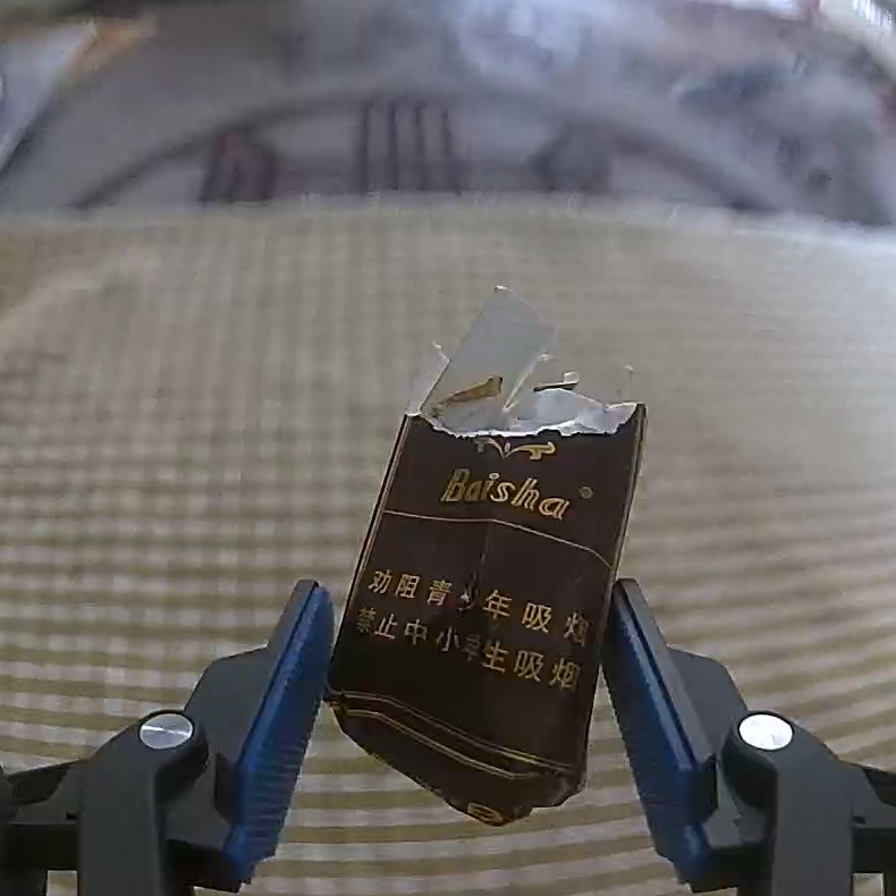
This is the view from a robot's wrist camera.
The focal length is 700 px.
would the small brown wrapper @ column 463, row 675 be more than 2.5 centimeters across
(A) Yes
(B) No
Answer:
(A)
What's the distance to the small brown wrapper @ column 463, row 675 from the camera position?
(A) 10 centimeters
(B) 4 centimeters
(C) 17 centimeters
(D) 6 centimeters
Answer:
(A)
